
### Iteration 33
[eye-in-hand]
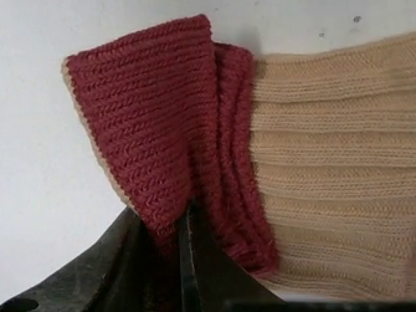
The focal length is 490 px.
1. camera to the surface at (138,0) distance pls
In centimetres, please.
16.0 cm

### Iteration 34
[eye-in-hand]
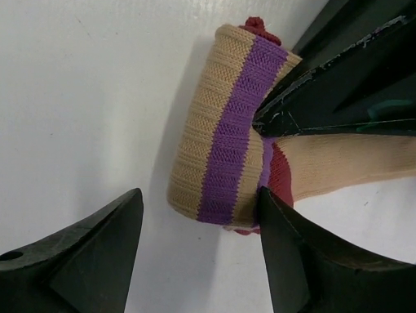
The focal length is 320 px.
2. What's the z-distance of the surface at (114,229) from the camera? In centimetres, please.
10.8 cm
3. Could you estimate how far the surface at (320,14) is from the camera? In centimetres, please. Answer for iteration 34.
14.4 cm
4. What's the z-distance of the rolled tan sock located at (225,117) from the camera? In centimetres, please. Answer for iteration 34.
13.1 cm

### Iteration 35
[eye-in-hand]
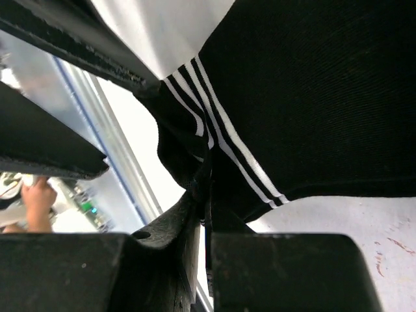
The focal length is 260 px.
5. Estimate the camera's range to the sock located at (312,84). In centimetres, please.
8.6 cm

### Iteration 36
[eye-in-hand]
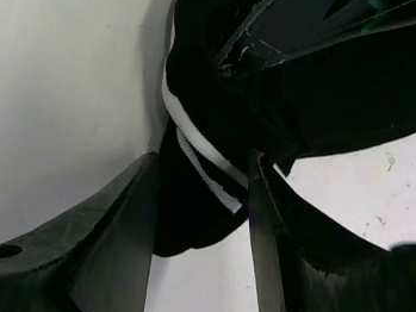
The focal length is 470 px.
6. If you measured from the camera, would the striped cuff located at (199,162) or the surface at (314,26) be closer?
the surface at (314,26)
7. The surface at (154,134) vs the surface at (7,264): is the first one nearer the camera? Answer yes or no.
no
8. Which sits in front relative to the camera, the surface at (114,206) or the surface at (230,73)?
the surface at (114,206)
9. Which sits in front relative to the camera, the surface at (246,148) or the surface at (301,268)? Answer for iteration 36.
the surface at (301,268)

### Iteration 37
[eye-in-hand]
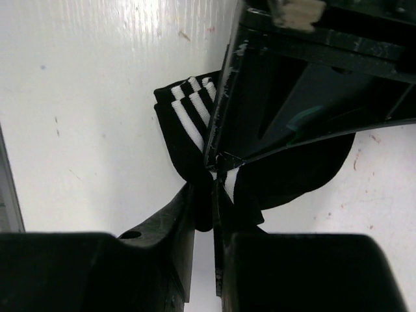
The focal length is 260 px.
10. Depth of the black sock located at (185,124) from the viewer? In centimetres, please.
13.3 cm
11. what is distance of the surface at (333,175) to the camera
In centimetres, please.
15.7 cm
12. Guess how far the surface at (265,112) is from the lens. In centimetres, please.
10.5 cm

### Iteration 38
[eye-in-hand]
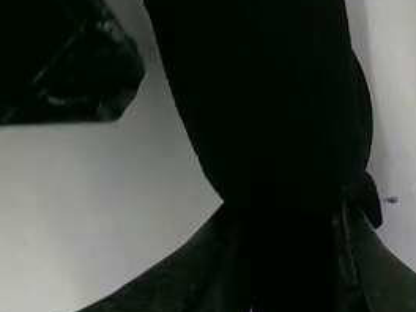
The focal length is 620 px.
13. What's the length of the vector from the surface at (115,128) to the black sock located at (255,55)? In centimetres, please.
5.2 cm
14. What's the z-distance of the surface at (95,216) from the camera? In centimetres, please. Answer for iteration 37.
16.8 cm
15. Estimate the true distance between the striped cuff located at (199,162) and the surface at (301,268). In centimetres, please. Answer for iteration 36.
9.3 cm
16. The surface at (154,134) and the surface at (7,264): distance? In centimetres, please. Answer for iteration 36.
9.5 cm
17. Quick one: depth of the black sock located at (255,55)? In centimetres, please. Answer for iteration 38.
11.4 cm
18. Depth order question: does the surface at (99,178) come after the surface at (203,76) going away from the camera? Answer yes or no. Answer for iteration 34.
yes
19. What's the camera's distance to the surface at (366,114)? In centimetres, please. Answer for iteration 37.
9.8 cm
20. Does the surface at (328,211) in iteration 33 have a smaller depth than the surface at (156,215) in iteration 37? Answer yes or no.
no
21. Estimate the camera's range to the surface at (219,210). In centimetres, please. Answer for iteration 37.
9.9 cm
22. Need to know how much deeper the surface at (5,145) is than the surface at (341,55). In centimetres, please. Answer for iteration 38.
4.2 cm
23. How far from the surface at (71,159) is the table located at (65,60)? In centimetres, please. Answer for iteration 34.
4.6 cm
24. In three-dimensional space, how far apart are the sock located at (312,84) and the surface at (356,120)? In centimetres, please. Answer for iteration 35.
1.8 cm
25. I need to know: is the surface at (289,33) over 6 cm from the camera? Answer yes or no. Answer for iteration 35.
yes
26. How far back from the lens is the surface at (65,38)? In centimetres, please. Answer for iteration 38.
8.5 cm
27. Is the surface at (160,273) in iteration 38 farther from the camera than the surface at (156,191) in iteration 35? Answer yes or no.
no
